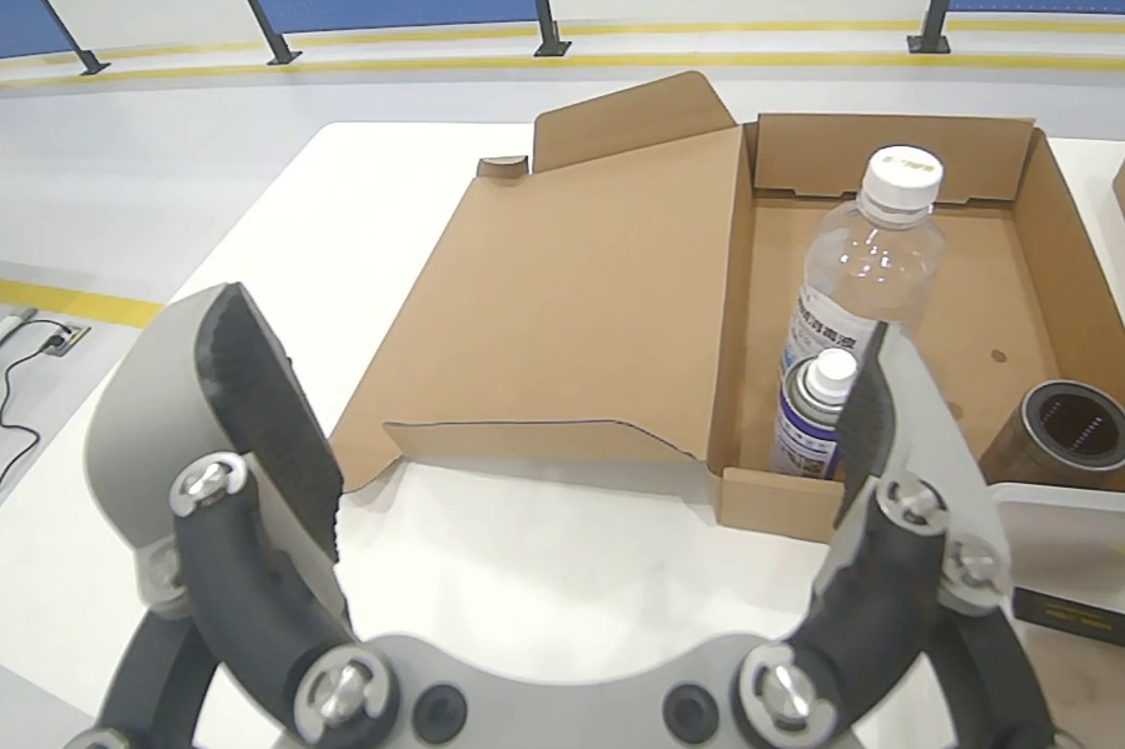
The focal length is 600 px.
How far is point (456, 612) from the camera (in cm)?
33.7
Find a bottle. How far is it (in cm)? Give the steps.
Pixel: (874, 258)
Endpoints: (811, 246), (930, 289)
Size in pixels = sqrt((930 - 811)^2 + (289 - 246)^2) = 127 px
Real size: about 5.6 cm
Depth = focal length * real size / size in pixels = 600 * 5.6 / 127 = 26.5 cm
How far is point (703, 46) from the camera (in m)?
2.31
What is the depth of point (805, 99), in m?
1.97
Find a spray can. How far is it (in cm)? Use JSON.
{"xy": [812, 390], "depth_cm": 27.8}
